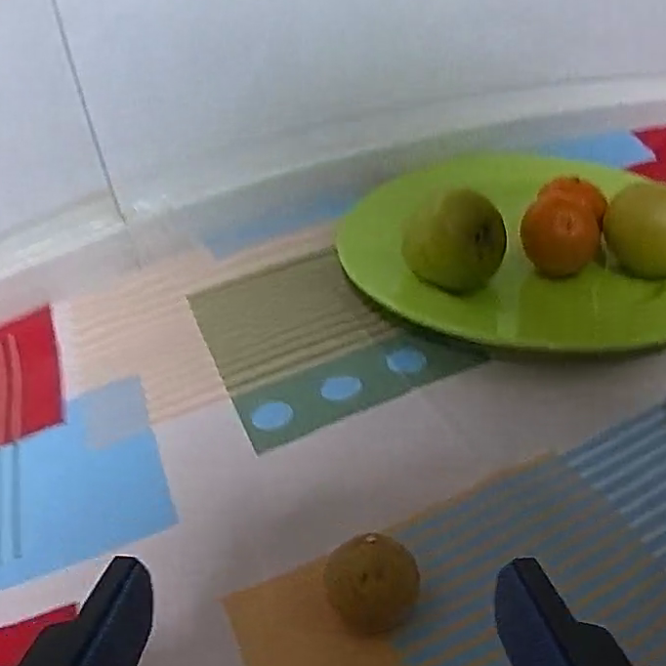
1. Suppose a robot must pull the plate @ <623, 324>, not push it, so it lines up with the image centre. Which side of the plate @ <623, 324> should the gripper hold, right or left?
Left.
2. With the least rotation, the arm should get the plate @ <623, 324> off the edge of the image. Should the camera yaw right or left?
Left.
